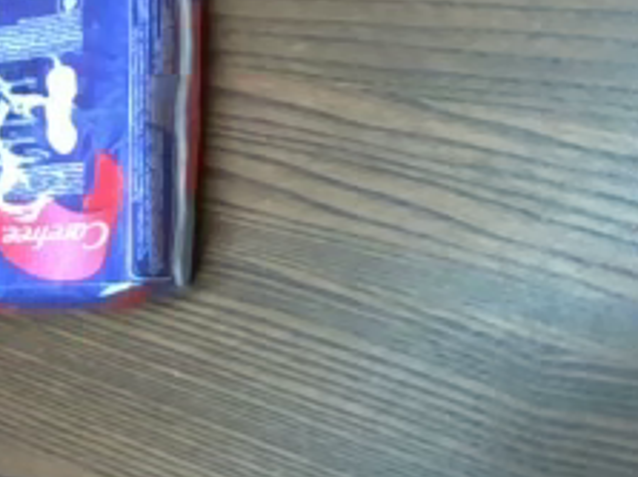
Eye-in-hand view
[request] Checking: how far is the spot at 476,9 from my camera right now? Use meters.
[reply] 0.326 meters.
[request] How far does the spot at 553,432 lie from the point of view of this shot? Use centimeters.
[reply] 31.0 centimeters.
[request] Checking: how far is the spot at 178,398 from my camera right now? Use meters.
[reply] 0.350 meters.
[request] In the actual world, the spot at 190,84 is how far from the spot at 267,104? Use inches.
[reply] 1.3 inches.
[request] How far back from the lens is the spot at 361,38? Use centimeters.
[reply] 33.8 centimeters.
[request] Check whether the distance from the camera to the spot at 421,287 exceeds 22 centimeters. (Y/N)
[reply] Y.
